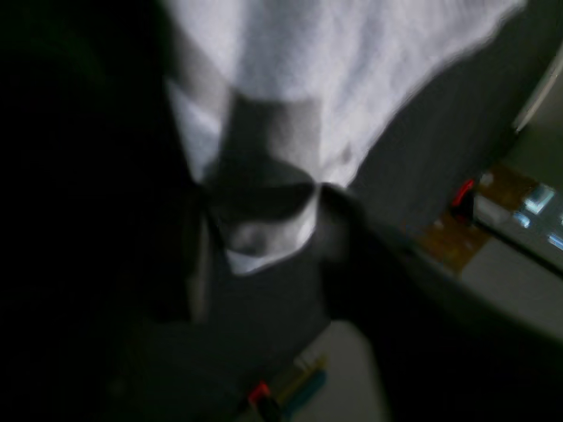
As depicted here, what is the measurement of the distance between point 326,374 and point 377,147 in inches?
62.69

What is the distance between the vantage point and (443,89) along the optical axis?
9.12 inches

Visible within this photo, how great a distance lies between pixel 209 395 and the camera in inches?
12.51

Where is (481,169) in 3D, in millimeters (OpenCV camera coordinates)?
(350, -73, 594)

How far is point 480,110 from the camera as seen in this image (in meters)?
0.340

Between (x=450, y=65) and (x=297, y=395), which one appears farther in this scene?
(x=297, y=395)

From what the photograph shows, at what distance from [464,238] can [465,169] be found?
1431 mm

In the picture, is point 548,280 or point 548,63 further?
point 548,280

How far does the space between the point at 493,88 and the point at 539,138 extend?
391mm

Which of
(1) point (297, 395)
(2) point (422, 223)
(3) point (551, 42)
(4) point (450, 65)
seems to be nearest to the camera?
(4) point (450, 65)

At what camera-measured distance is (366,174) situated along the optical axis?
0.232m

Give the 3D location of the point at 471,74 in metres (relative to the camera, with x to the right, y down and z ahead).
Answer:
(0.143, -0.103, 0.253)

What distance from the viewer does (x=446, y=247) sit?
5.638ft

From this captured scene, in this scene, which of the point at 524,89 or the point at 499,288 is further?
the point at 499,288

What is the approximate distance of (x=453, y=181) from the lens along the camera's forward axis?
1.558 ft

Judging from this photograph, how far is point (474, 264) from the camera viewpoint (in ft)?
5.608

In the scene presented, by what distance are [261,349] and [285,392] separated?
1311mm

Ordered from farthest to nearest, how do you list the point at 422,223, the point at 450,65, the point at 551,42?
the point at 422,223 → the point at 551,42 → the point at 450,65

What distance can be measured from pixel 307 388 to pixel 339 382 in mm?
259

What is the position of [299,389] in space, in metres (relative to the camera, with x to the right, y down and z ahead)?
(0.081, 0.806, 1.458)

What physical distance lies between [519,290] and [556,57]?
1500mm

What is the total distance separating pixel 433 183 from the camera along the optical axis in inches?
15.79

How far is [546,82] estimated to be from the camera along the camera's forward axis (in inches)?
20.31
